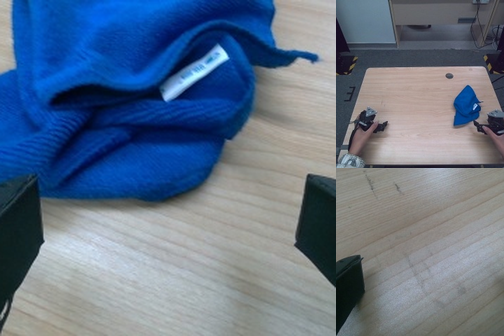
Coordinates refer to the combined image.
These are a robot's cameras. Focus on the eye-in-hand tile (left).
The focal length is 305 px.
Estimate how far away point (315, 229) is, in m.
0.084
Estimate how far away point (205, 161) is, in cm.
13.8
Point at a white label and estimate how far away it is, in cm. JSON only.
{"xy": [193, 70], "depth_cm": 14.2}
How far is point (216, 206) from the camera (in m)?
0.138
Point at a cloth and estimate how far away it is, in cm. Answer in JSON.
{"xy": [126, 90], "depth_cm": 13.2}
